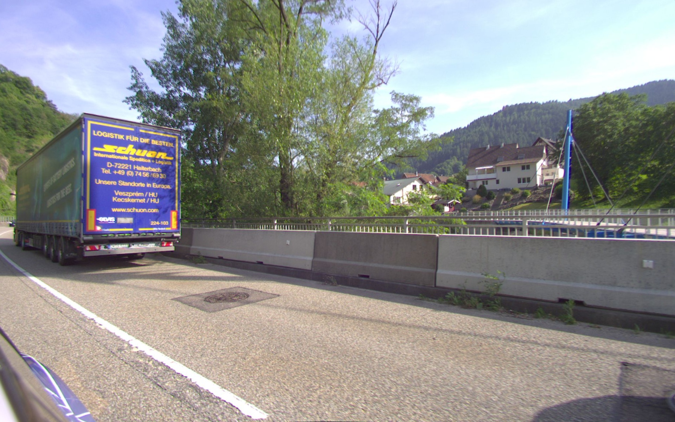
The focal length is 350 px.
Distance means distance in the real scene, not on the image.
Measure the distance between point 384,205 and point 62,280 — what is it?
8190mm

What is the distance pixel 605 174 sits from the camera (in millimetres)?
56138

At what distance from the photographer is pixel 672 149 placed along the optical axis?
47971 millimetres

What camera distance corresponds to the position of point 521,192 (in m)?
76.1

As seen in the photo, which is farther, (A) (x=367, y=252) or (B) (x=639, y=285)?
(A) (x=367, y=252)

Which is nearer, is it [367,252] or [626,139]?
[367,252]

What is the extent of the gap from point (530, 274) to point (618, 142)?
63.5m

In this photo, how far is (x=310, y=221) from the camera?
11.3 meters

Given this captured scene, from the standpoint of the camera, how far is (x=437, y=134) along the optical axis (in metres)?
15.0

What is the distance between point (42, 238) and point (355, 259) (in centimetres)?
1249

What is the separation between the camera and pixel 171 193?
940 cm

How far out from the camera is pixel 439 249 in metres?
6.38

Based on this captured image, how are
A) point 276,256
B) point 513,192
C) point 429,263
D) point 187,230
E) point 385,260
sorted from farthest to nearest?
point 513,192, point 187,230, point 276,256, point 385,260, point 429,263

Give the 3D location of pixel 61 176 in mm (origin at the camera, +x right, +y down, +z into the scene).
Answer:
(-8249, -976, 10679)

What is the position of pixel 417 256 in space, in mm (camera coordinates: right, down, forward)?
(1559, 826, 6428)

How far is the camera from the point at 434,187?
32.0 feet

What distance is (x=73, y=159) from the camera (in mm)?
9625

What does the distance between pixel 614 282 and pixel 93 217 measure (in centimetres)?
1004

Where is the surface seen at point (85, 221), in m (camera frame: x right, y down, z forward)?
(-6.06, 0.29, 8.60)

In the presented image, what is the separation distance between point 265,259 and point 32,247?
43.1 feet

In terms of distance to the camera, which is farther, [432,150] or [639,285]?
[432,150]

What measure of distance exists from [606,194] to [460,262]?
231 ft

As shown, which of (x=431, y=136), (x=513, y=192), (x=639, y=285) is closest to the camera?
(x=639, y=285)
